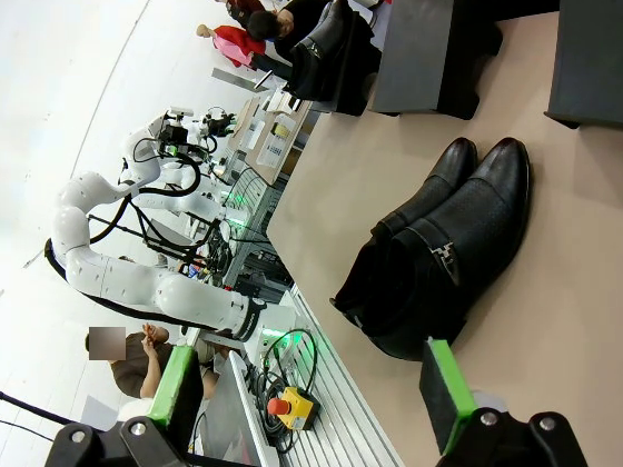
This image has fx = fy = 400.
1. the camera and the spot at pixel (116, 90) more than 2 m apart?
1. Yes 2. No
1
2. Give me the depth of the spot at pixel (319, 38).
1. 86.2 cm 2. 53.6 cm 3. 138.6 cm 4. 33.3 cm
1
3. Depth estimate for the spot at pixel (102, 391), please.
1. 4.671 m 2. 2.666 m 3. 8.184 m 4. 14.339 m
2
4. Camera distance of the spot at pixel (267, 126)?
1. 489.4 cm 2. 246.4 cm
2
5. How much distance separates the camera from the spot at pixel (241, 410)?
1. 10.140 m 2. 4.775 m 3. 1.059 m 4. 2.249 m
3
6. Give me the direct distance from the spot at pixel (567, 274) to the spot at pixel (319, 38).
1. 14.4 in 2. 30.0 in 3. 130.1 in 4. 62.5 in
2
